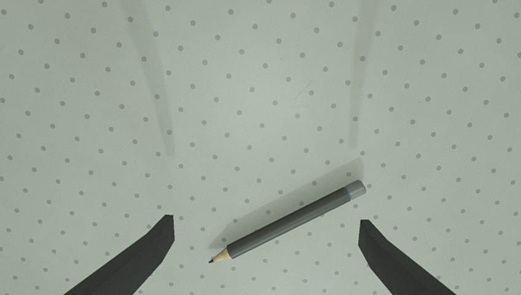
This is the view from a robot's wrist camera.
depth of the pen: 17.5 cm.
depth of point 15,143: 17.3 cm.
depth of point 107,101: 16.8 cm.
depth of point 260,238: 17.7 cm.
gripper centering move for point 15,143: Left 14.6 cm; up 4.2 cm.
wrist-cam vertical offset from the gripper's centerline to point 107,101: Up 6.6 cm.
the pen left or right of hand: Right.
